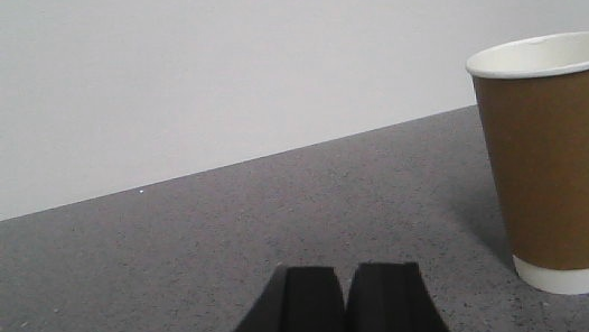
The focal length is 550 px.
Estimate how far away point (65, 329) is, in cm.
38.2
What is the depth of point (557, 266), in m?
0.307
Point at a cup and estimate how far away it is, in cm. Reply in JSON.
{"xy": [555, 95], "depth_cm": 26.0}
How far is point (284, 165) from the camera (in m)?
0.629
